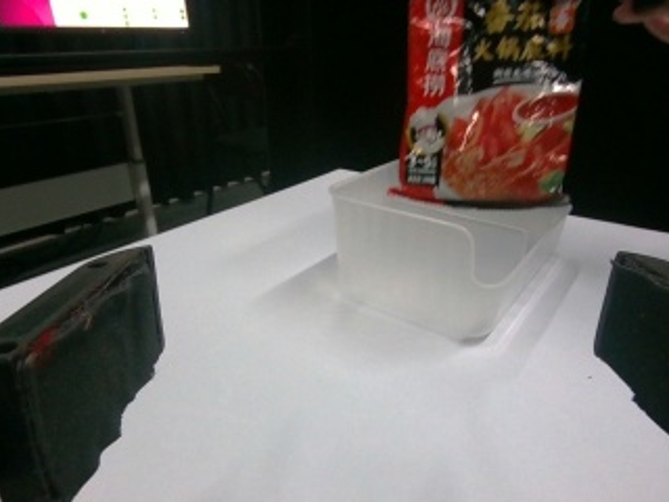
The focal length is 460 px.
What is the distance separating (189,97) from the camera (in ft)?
8.010

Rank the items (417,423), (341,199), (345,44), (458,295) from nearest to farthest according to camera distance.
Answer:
1. (417,423)
2. (458,295)
3. (341,199)
4. (345,44)

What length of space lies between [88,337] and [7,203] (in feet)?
5.946

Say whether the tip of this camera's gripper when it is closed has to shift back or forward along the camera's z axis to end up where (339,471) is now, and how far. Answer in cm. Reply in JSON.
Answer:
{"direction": "forward", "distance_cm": 11.7}

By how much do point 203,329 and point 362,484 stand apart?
0.175 m

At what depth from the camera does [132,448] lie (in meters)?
0.245

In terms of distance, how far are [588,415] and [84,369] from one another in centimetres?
28.1

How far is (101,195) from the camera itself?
5.799ft

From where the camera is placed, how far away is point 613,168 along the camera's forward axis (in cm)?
70.2

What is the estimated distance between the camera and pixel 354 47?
1.379 meters

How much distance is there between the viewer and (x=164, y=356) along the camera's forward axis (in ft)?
1.033

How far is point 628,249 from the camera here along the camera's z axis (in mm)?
468

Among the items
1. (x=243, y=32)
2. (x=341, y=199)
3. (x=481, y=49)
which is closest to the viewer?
(x=341, y=199)

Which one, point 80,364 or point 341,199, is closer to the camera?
point 80,364

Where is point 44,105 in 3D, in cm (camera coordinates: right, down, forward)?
(-109.0, -54.8, 170.3)

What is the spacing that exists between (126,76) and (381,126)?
722mm

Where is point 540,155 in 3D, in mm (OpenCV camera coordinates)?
(175, -81, 384)

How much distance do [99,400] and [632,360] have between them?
93 millimetres

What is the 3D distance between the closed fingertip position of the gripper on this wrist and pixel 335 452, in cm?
16.3

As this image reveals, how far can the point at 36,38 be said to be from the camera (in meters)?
1.441

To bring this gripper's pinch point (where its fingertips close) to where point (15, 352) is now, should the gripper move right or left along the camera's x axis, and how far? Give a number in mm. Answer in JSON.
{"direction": "left", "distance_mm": 50}

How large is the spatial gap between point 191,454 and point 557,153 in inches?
14.00

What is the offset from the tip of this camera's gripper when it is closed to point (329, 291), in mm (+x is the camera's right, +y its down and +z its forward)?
(-15, 28, 281)

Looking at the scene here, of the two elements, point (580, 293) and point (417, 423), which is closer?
point (417, 423)

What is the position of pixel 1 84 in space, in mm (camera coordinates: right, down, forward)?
(-698, -348, 946)

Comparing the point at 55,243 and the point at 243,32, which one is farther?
the point at 243,32

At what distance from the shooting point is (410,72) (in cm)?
40.3
